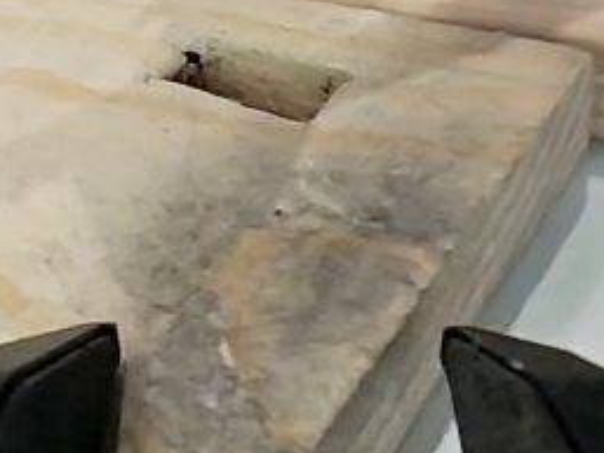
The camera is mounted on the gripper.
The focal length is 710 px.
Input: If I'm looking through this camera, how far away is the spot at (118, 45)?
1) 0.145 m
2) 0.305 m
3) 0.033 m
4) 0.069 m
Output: 1
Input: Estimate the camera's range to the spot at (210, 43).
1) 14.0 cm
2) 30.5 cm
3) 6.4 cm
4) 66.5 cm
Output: 1
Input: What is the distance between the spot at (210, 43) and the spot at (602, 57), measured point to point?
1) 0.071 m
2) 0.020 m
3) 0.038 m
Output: 1
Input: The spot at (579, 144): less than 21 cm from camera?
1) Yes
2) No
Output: 1
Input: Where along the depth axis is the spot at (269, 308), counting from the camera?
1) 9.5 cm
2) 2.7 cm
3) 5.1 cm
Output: 1
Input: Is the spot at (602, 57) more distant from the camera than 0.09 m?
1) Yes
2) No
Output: 1
